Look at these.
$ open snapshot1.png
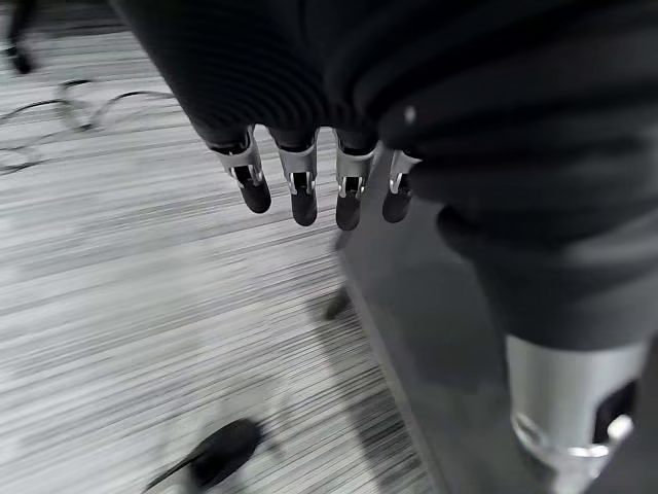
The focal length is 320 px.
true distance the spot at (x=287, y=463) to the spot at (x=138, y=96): 87.2 cm
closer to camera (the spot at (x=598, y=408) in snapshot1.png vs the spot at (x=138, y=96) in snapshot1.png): the spot at (x=598, y=408) in snapshot1.png
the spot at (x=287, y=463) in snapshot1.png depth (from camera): 54.0 cm
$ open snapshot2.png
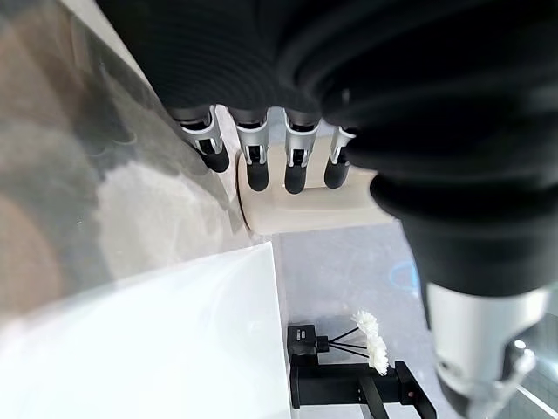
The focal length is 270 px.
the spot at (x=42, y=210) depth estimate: 6.0 cm
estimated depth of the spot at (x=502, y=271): 7.0 cm
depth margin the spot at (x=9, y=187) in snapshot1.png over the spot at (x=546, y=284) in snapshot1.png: 55.8 cm
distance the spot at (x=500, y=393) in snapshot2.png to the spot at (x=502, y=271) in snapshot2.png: 6.1 cm
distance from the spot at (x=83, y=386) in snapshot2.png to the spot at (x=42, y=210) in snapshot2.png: 4.4 cm
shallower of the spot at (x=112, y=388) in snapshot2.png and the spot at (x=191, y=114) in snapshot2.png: the spot at (x=112, y=388) in snapshot2.png
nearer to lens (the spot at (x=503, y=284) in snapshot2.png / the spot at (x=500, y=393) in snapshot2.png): the spot at (x=503, y=284) in snapshot2.png
